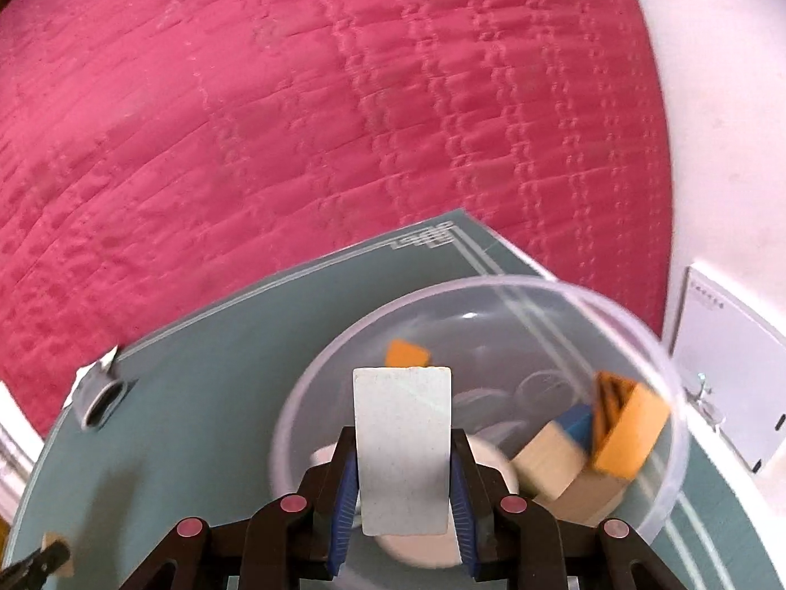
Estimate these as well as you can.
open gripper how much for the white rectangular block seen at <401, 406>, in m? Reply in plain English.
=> For the white rectangular block seen at <401, 406>, the width is 0.028 metres.
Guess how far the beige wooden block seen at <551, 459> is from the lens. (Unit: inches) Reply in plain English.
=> The distance from the camera to the beige wooden block seen at <551, 459> is 5.6 inches.
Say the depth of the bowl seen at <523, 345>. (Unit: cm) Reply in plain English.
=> The z-distance from the camera to the bowl seen at <523, 345> is 23.6 centimetres.
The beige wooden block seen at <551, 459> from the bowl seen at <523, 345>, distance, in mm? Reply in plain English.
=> Measured in 3D, the distance from the beige wooden block seen at <551, 459> to the bowl seen at <523, 345> is 109 millimetres.
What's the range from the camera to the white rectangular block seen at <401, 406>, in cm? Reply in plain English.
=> The white rectangular block seen at <401, 406> has a depth from the camera of 10.4 centimetres.
